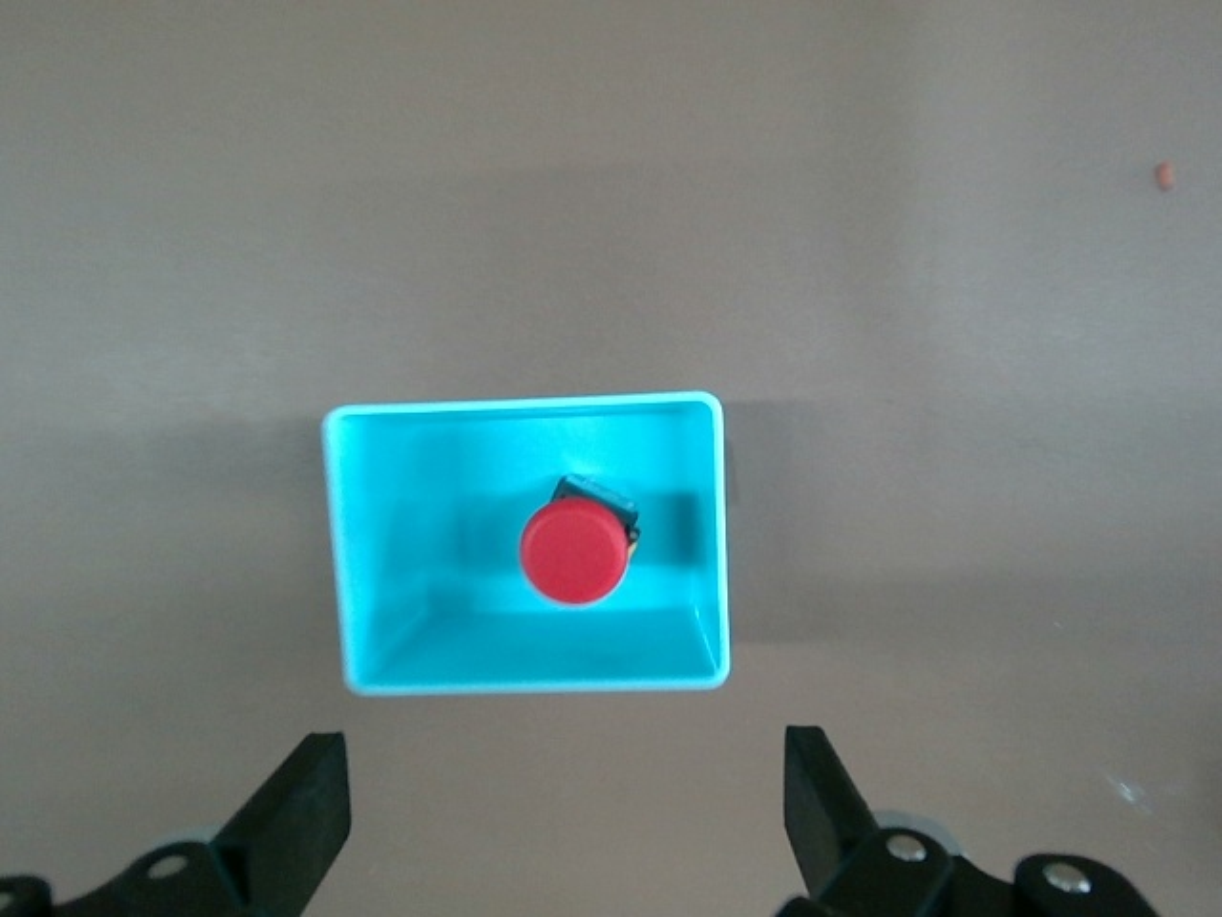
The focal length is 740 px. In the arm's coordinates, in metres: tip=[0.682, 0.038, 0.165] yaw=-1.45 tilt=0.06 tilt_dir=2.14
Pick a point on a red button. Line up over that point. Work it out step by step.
Red button: pixel (571, 553)
Spot straight below the gripper: (605, 604)
Offset right in the picture ≈ -0.012 m
Offset up in the picture ≈ 0.020 m
Picture right, in the arm's axes = (cos(yaw), sin(yaw)) = (cos(-1.45), sin(-1.45)) = (0.121, -0.993)
Picture up, in the arm's axes = (-sin(yaw), cos(yaw)) = (0.993, 0.121)
Move = offset right · picture right + offset up · picture up = -0.012 · (0.121, -0.993) + 0.020 · (0.993, 0.121) = (0.018, 0.014) m
Target = tip + move = (0.682, 0.038) + (0.018, 0.014) = (0.700, 0.052) m
Distance to move = √(0.018² + 0.014²) = 0.023 m
Lined up before moving (within 0.02 m)? 0.023 ≥ 0.02, so no
